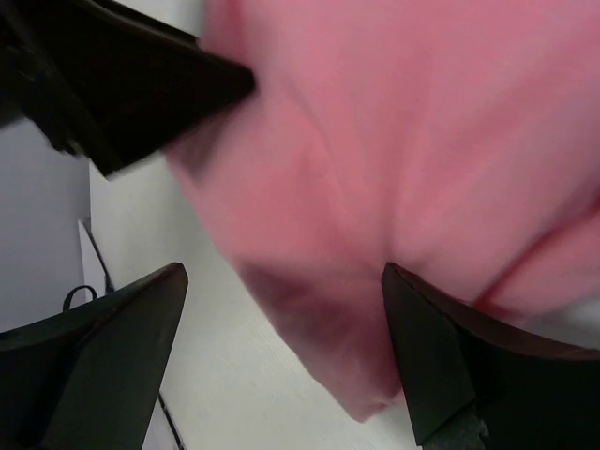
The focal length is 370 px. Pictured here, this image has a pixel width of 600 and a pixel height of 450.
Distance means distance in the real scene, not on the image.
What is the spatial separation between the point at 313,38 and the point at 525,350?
0.146 meters

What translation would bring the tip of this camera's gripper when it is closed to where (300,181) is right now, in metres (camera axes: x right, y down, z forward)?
(0.006, -0.040, 0.029)

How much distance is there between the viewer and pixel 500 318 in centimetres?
11.9

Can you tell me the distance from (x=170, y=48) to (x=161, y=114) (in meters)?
0.029

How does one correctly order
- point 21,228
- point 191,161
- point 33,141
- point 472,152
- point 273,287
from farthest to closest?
point 21,228 → point 33,141 → point 191,161 → point 273,287 → point 472,152

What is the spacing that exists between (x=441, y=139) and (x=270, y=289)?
10.9 cm

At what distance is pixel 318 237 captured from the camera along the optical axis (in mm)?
171

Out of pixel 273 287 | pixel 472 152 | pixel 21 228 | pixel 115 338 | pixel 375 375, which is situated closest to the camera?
pixel 115 338

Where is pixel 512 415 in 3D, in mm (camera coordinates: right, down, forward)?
(36, 32, 62)

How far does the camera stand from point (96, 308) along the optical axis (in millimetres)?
94

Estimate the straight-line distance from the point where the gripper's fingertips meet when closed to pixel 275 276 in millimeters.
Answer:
38

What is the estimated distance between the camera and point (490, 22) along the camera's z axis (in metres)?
0.107

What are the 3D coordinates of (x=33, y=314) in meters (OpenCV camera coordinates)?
(-0.591, 0.186, 0.803)

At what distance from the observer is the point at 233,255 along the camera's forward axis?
8.07 inches

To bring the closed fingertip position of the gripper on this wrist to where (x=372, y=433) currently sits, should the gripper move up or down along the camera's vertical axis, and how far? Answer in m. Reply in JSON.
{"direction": "down", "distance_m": 0.082}

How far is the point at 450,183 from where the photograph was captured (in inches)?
4.90

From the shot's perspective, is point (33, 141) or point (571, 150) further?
point (33, 141)

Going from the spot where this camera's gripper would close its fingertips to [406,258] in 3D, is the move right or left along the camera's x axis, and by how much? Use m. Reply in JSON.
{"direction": "right", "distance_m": 0.047}

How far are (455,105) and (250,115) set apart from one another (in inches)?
4.28

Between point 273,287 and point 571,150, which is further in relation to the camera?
point 273,287

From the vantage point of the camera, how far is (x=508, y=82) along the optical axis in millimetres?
106

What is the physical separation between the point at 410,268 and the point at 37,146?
0.726 meters

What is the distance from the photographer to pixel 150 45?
155 mm

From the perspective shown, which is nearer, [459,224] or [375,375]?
[459,224]

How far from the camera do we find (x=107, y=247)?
63.5cm

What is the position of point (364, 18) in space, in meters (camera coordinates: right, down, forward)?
(0.025, -0.083, 0.142)

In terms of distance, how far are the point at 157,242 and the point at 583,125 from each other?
385mm
